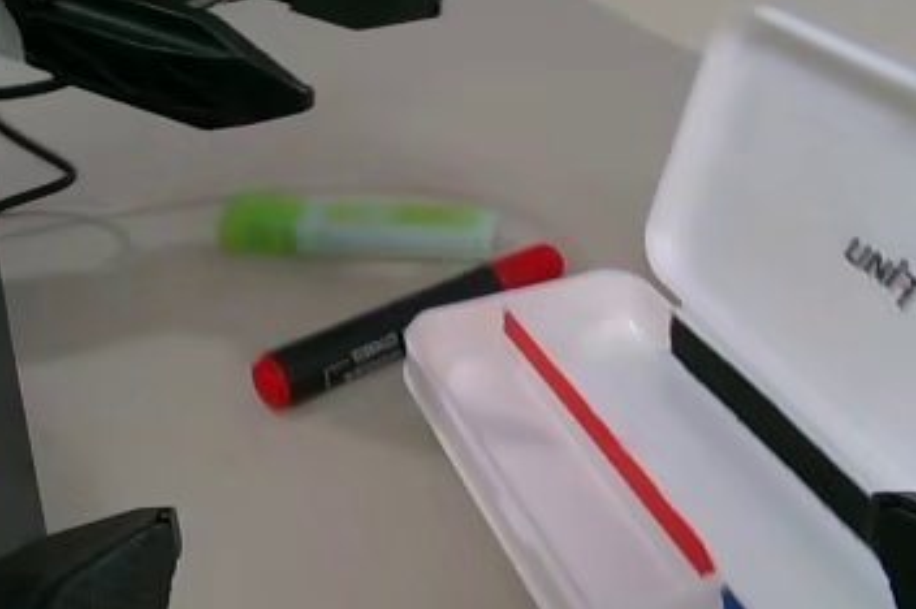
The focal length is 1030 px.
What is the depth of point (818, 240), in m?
0.271
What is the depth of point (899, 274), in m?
0.249
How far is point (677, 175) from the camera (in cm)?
31.6
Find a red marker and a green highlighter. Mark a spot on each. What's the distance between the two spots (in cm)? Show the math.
Red marker: pixel (363, 342), depth ≈ 32.6 cm
Green highlighter: pixel (282, 225), depth ≈ 39.1 cm
Gap across the image ≈ 6.3 cm
Depth gap = 39.1 − 32.6 = 6.5 cm
Distance = √(gap across the image² + depth gap²) = √(6.3² + 6.5²) = 9.1 cm
